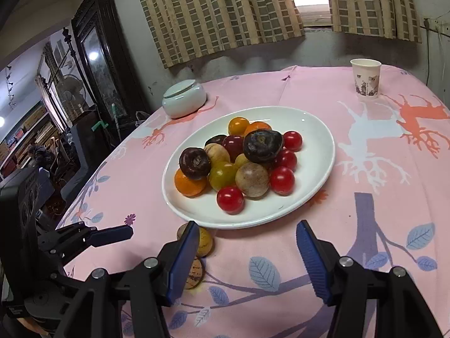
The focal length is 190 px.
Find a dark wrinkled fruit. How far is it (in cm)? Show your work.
Pixel: (194, 160)
Edges: (179, 167), (209, 159)
Size in pixels = sqrt((209 - 179)^2 + (167 - 159)^2) = 31 px
True size: about 3.9 cm
Distance from the camera = focal length * true size / size in pixels = 190 * 3.9 / 31 = 23.9 cm
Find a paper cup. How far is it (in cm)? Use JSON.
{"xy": [365, 71], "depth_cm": 30.3}
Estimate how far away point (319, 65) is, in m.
0.897
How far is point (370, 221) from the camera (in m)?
0.177
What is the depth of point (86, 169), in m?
1.447
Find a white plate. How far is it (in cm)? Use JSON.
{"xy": [317, 156], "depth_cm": 25.4}
